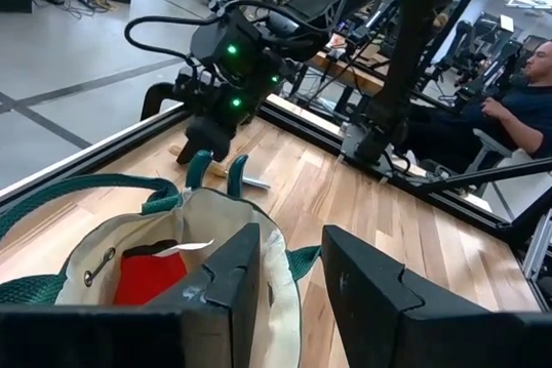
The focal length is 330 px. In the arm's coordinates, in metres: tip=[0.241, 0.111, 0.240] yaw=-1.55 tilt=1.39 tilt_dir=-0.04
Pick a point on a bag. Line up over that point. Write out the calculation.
Bag: at (196, 216)
Going straight down, the gripper lands: below the image
Error right in the image ≈ -0.033 m
Error up in the image ≈ 0.148 m
Image right, in the arm's axes = (cos(yaw), sin(yaw)) = (cos(-1.55), sin(-1.55)) = (0.021, -1.000)
Image up, in the arm's axes = (-sin(yaw), cos(yaw)) = (1.000, 0.021)
Move = error right × image right + error up × image up = -0.033 × (0.021, -1.000) + 0.148 × (1.000, 0.021) = (0.147, 0.036) m
Target = tip + move = (0.241, 0.111) + (0.147, 0.036) = (0.388, 0.147) m
Distance to move = √(0.147² + 0.036²) = 0.151 m
Lined up to begin with (within 0.02 m)? 0.151 ≥ 0.02, so no
